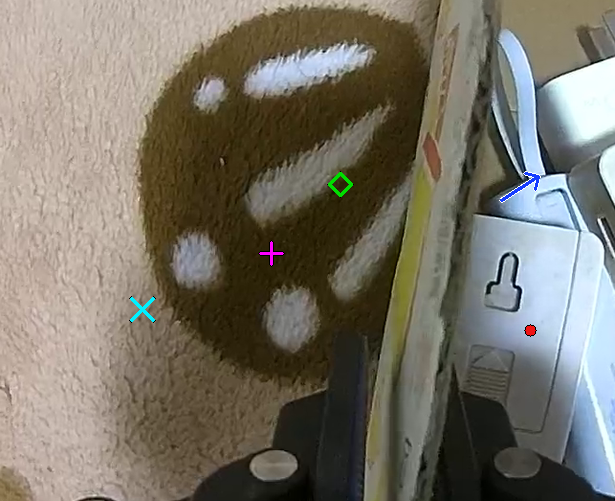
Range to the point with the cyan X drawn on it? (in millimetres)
Roughly 179 millimeters.
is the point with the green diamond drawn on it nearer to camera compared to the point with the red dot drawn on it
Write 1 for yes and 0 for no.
0
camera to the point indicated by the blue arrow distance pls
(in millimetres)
Roughly 164 millimeters.
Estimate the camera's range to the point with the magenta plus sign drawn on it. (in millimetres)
181 millimeters.
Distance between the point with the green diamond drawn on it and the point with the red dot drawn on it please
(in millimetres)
75 millimeters or so.
